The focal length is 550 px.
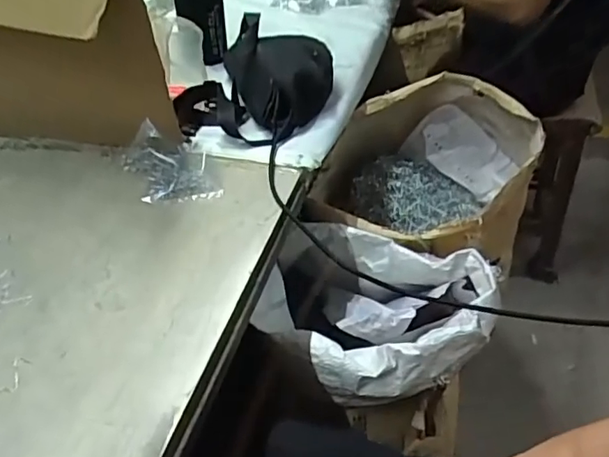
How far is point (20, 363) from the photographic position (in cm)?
48.5

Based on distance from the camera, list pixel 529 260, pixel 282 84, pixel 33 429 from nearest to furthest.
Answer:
pixel 33 429
pixel 282 84
pixel 529 260

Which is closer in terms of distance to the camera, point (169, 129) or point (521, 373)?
point (169, 129)

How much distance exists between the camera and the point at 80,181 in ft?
2.318

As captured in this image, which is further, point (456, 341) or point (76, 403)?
point (456, 341)

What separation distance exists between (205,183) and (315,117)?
225 mm

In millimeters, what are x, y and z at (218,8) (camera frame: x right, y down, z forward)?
(-149, -380, 952)

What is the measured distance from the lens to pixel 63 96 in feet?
2.516

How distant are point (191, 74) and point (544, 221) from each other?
1.220 meters

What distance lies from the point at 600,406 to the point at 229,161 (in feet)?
3.708

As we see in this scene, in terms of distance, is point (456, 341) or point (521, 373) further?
point (521, 373)

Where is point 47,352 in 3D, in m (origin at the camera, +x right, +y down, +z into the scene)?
(-0.232, 0.112, 0.497)

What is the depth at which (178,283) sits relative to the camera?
1.808ft

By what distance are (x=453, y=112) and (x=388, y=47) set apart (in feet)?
1.166

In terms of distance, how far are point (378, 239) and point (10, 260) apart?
1.482ft

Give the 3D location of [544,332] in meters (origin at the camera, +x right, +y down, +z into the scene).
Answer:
(0.625, 0.271, 1.435)

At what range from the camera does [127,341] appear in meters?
0.503

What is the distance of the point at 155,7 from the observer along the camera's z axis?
114.8 centimetres

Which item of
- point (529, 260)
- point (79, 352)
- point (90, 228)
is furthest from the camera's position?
point (529, 260)

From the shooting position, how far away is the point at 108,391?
18.20 inches

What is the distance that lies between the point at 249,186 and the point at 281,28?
2.387ft

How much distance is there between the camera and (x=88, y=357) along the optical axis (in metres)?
0.491

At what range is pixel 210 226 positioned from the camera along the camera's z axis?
24.68 inches
